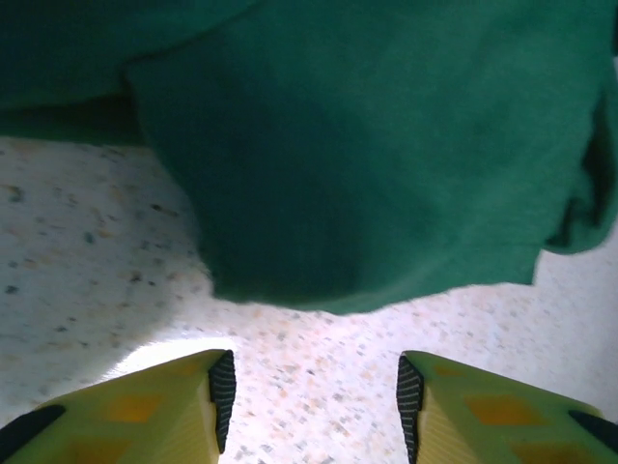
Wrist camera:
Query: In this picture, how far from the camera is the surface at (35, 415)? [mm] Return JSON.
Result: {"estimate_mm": 61}
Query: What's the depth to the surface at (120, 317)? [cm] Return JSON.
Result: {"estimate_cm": 9.7}
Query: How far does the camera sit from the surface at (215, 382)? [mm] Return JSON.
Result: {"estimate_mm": 79}
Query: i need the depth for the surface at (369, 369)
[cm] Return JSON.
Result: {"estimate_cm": 16.0}
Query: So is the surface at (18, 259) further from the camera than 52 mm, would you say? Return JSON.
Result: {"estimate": true}
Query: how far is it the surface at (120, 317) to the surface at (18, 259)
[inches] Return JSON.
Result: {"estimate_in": 1.1}
